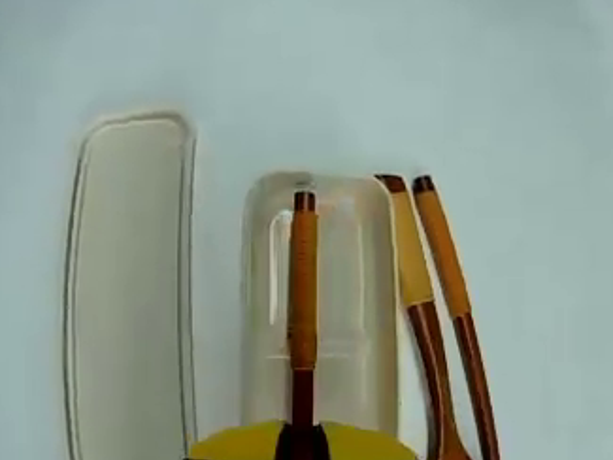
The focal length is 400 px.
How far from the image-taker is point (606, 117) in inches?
7.97

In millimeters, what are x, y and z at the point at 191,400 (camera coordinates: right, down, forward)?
(-44, 65, 138)

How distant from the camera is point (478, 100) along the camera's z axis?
0.629ft

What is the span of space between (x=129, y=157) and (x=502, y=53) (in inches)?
8.54

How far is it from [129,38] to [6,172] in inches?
3.86

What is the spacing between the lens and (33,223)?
0.15m

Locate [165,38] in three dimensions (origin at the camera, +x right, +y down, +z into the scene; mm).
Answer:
(-76, -104, 189)

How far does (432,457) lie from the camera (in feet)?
0.45

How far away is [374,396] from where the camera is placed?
0.14m

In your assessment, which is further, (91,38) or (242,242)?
(91,38)

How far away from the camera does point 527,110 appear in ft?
0.64

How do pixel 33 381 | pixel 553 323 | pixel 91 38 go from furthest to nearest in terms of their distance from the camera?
1. pixel 91 38
2. pixel 553 323
3. pixel 33 381

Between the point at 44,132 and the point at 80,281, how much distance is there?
8.4cm

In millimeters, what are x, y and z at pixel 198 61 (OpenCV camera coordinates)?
(-54, -86, 185)

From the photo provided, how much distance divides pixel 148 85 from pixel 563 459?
0.28 metres

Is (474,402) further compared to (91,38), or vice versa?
(91,38)

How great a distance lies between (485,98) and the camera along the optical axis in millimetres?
193

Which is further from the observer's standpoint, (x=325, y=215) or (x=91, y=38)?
(x=91, y=38)

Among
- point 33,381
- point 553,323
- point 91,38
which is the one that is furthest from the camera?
point 91,38

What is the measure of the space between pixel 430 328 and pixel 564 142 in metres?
0.14

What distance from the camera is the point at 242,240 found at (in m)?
0.16

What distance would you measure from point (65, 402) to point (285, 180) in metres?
0.14

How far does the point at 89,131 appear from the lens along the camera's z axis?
0.17 m
